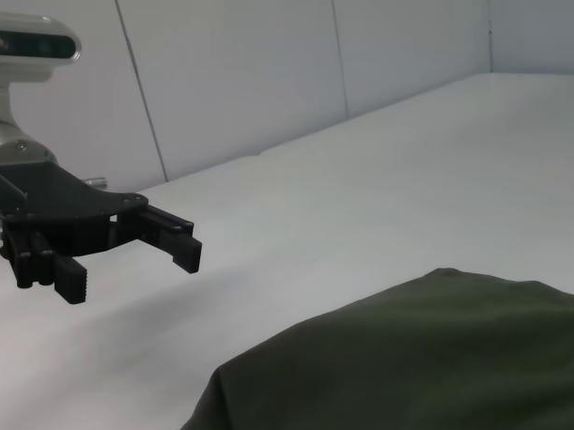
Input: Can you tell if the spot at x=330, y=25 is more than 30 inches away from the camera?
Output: yes
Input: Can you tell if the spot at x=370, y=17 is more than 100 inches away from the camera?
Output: no
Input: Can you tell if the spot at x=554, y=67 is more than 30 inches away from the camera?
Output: yes
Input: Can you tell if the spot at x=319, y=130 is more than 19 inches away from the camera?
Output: yes
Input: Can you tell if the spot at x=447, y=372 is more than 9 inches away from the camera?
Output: yes
